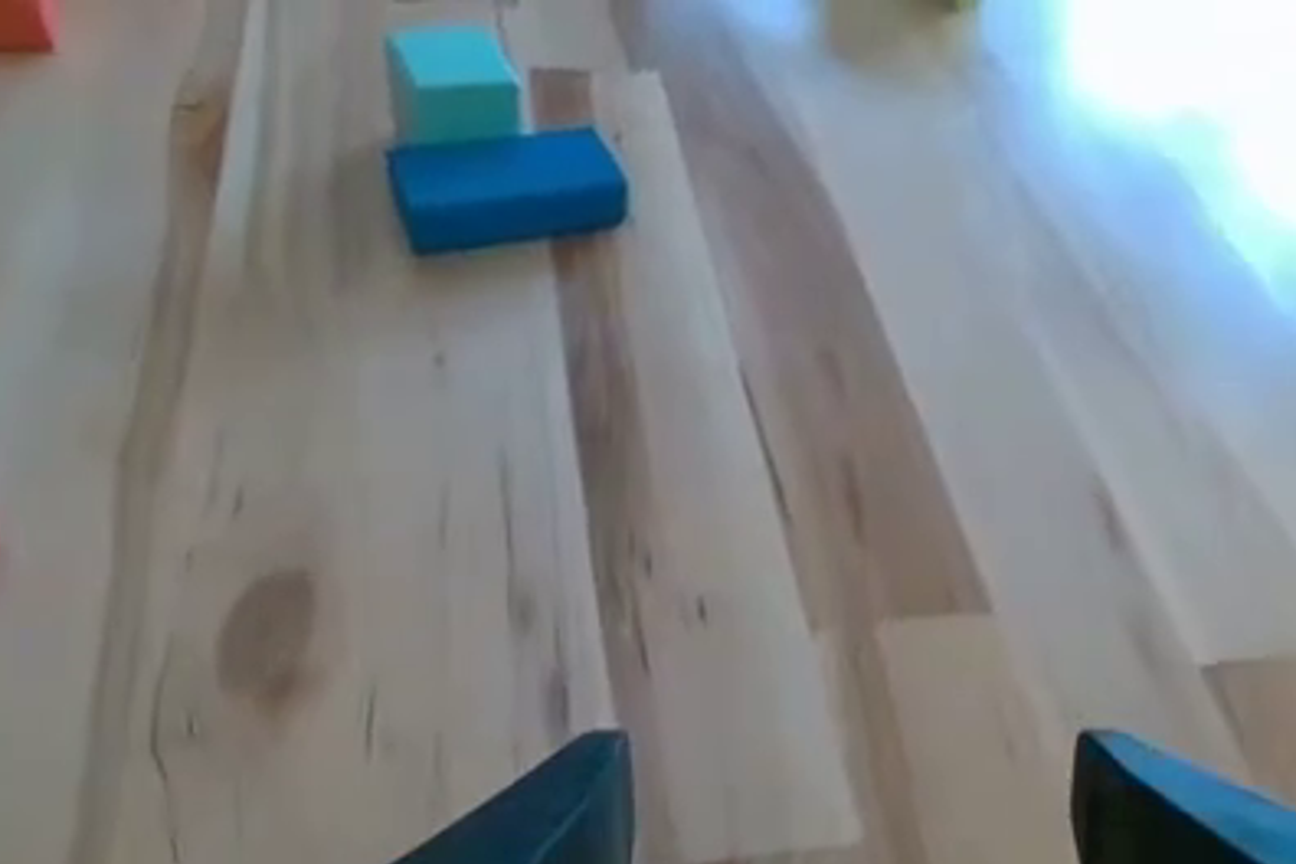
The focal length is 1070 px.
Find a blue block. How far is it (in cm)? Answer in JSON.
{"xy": [531, 184], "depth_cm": 28.6}
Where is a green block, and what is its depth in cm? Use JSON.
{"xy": [453, 70], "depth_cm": 28.6}
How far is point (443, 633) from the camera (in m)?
0.216
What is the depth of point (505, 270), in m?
0.286
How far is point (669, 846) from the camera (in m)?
0.197
